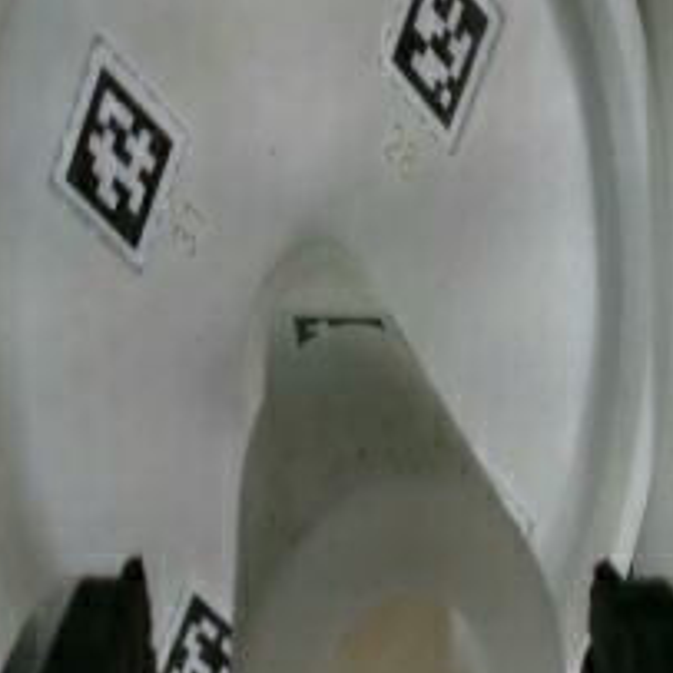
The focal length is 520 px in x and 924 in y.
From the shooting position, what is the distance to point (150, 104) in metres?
0.14

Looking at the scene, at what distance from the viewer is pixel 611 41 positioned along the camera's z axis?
0.470 ft

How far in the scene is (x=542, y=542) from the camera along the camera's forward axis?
0.17m

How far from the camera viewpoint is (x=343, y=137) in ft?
0.48

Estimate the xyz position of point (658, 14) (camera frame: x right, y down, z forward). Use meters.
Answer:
(0.088, -0.050, 0.144)

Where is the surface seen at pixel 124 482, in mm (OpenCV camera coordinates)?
(-61, 24, 152)

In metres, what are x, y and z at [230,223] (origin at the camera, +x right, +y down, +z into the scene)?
(-0.030, -0.018, 0.146)

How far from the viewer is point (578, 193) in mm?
158

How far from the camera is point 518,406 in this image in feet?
0.55

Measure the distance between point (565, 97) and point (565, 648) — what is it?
9.8cm

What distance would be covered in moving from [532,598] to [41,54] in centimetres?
13.1

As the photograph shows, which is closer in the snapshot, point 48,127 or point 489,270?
point 48,127

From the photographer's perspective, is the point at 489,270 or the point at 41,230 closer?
the point at 41,230

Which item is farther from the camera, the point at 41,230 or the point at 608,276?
the point at 608,276

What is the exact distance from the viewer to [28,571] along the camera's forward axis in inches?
5.84

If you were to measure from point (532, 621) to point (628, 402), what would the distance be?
115 mm

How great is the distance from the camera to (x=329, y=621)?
0.210ft

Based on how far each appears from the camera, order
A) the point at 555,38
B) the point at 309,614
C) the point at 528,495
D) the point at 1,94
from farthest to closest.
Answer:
the point at 528,495 > the point at 555,38 > the point at 1,94 > the point at 309,614

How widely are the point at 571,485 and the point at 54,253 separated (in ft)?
0.53

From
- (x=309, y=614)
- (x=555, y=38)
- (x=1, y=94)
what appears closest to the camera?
(x=309, y=614)

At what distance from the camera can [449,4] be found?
14.6cm

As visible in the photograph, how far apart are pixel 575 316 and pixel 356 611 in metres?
0.13
